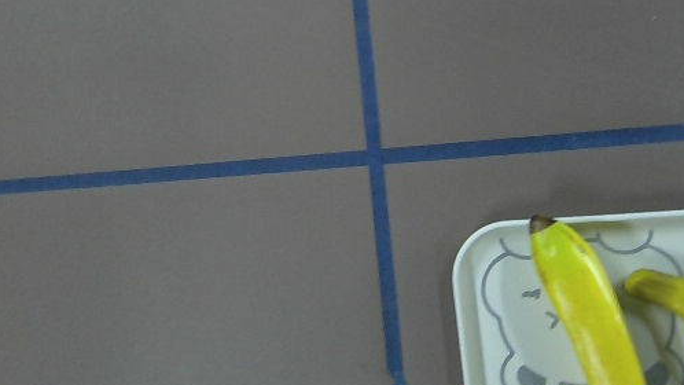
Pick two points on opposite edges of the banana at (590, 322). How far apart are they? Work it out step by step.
True size: about 3.0 cm
Opposite edges: (567, 332), (621, 310)
Size in the image = sqrt((621 - 567)^2 + (332 - 310)^2) = 58 px
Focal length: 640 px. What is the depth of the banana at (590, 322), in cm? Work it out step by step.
Depth = focal length * true size / size in the image = 640 * 3.0 / 58 = 33.1 cm
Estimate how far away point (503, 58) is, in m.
0.386
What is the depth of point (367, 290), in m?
0.394
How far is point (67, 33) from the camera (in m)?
0.443
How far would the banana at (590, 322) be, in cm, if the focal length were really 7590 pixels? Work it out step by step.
Depth = focal length * true size / size in the image = 7590 * 3.0 / 58 = 392.6 cm
